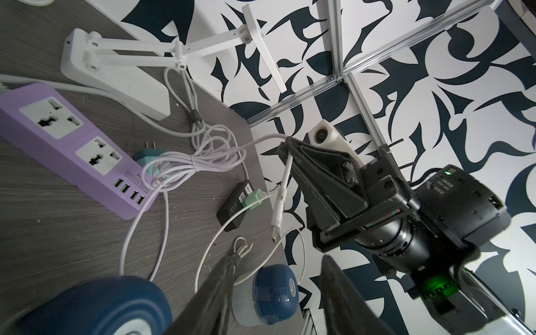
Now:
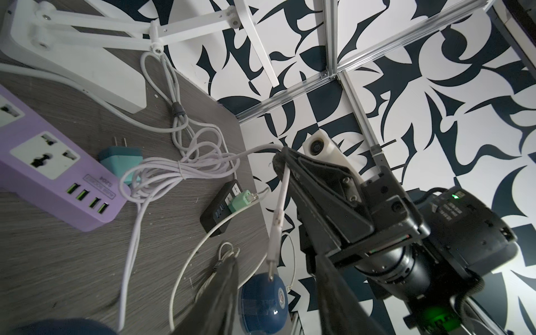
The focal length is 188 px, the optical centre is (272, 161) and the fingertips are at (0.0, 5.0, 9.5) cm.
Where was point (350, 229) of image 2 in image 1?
[347, 206]
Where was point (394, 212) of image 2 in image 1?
[385, 190]
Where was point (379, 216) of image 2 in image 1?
[373, 193]
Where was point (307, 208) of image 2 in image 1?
[309, 189]
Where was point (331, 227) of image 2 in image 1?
[331, 204]
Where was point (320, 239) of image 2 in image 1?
[322, 216]
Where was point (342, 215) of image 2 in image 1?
[340, 194]
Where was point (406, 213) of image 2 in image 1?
[395, 190]
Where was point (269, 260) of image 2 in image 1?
[272, 227]
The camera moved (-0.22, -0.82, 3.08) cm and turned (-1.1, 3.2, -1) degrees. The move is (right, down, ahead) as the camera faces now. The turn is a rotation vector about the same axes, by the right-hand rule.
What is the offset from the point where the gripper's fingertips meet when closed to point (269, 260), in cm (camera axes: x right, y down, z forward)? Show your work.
Match in image 1: (272, 227)
Lens distortion: small
Without the rotation = (272, 227) rotated by (1.1, -3.2, 1) degrees = (260, 223)
Shift in y = 223 - 260 = -37 px
Pixels from centre = 223 - 161 = 62 px
Depth = (focal length * move down - pixels from centre * move ahead) / shift = (188 * (-0.82) - 62 * 3.08) / (-37) = (-154.16 - 190.96) / (-37) = -345.12 / (-37) = 9.3 cm
Right of the camera ≈ -0.2 cm
Down from the camera ≈ 4.6 cm
Offset = (right, down, depth) - fingertips = (-0.2, 4.6, 9.3) - (0.0, 5.0, 9.5) = (-0.2, -0.4, -0.2) cm
Would closing now pinch that exact spot? yes
